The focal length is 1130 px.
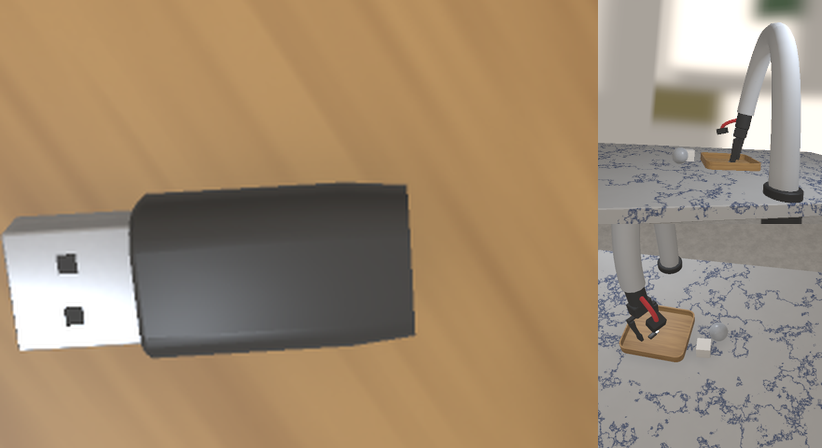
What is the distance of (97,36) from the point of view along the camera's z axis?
107mm

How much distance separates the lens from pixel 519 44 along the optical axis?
0.345 feet

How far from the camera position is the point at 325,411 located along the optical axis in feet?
0.395

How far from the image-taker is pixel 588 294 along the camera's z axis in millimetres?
114

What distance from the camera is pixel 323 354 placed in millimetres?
118
